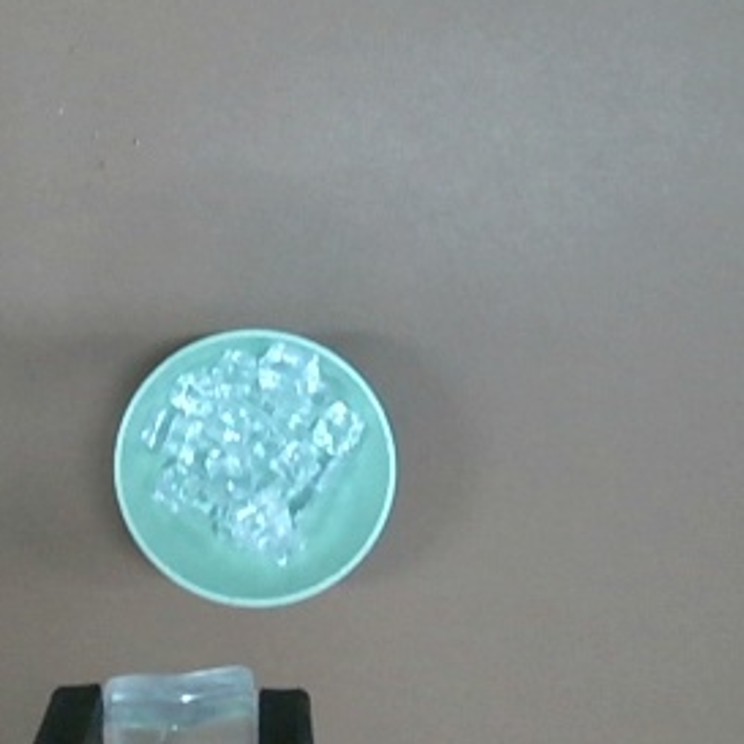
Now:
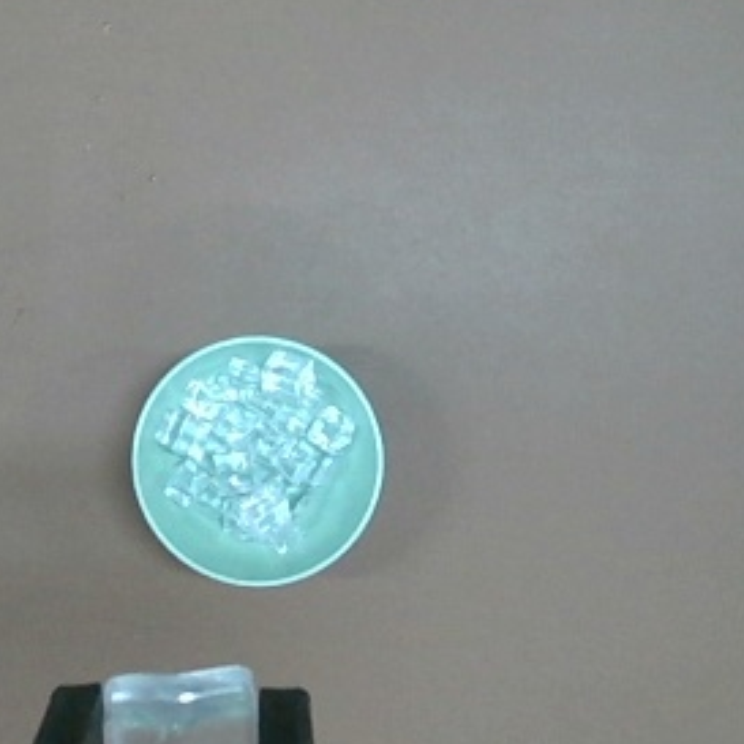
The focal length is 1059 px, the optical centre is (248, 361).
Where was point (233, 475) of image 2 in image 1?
[228, 480]
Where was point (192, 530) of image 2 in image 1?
[182, 539]
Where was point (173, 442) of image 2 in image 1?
[160, 443]
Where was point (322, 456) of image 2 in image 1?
[327, 458]
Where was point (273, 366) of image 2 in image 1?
[273, 360]
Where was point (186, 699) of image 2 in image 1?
moved
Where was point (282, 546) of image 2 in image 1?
[282, 557]
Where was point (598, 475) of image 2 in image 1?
[632, 476]
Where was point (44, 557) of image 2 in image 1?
[22, 562]
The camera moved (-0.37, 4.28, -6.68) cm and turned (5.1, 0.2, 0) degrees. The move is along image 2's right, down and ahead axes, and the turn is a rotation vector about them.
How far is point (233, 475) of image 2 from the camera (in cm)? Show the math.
Same point in image 1: (228, 480)
Lens distortion: small
With the camera's turn undone = (228, 480) rotated by (-5.1, -0.2, 0) degrees = (224, 577)
Parallax in y = 577 − 475 = 102 px
Pixels from centre = 577 − 361 = 216 px
Depth = (focal length × move down − pixels from centre × move ahead) / parallax = (1059 × 4.28 − 216 × (-6.68)) / 102 = (4532.52 − (-1442.88)) / 102 = 5975.4 / 102 = 58.6 cm
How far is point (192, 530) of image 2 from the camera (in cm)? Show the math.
Same point in image 1: (182, 539)
Lens distortion: small
With the camera's turn undone = (182, 539) rotated by (-5.1, -0.2, 0) degrees = (177, 638)
Parallax in y = 638 − 530 = 108 px
Pixels from centre = 638 − 361 = 277 px
Depth = (focal length × move down − pixels from centre × move ahead) / parallax = (1059 × 4.28 − 277 × (-6.68)) / 108 = (4532.52 − (-1850.36)) / 108 = 6382.88 / 108 = 59.1 cm
